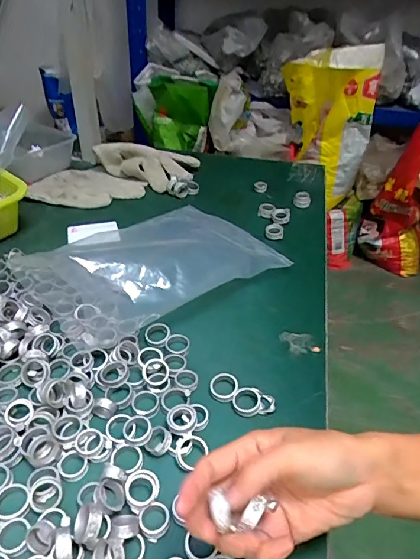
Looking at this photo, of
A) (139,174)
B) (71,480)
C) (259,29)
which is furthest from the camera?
(259,29)

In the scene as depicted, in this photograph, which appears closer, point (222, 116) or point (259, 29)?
point (222, 116)

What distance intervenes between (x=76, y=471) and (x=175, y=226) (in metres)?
0.358

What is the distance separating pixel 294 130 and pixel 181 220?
1333 mm

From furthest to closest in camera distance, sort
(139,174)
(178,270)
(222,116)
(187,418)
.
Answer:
(222,116)
(139,174)
(178,270)
(187,418)

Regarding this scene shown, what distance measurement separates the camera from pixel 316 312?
0.523 m

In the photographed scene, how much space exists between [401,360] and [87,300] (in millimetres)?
1234

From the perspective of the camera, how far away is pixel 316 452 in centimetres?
26.6

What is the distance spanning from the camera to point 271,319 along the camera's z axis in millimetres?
509

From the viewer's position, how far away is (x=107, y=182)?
0.752 m

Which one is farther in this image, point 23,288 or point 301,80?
point 301,80

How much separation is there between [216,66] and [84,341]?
2.087 meters

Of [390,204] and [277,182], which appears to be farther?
[390,204]

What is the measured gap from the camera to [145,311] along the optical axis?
48.7 centimetres

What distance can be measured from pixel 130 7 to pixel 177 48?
0.269 meters

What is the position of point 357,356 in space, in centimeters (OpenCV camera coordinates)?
(49.7, 26.1, 142.6)

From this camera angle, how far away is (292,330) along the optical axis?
493 millimetres

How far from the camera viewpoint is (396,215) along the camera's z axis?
1.669m

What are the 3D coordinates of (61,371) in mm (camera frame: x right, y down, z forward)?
(-157, 97, 443)

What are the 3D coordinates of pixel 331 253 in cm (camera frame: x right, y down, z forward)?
(51.3, -10.9, 178.2)

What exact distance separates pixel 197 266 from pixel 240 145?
124.1 cm

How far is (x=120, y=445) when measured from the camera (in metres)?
0.373

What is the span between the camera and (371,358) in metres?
1.424
